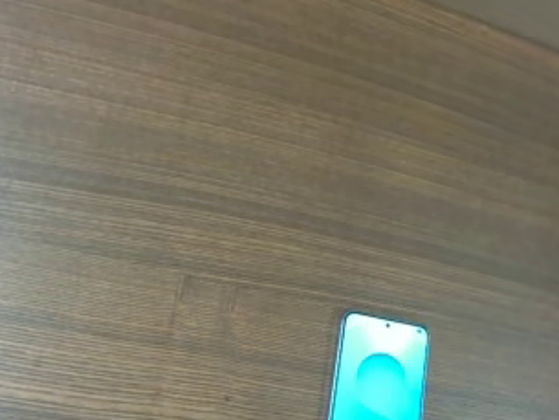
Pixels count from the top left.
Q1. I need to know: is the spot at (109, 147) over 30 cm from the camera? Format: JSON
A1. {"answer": true}

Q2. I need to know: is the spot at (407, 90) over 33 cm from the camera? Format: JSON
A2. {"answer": true}

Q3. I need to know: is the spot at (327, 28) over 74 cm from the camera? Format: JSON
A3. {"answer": false}

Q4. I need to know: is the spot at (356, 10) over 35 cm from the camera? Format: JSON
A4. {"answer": true}

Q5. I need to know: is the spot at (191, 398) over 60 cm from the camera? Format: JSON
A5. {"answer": false}

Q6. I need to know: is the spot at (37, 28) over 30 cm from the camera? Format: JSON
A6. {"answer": true}

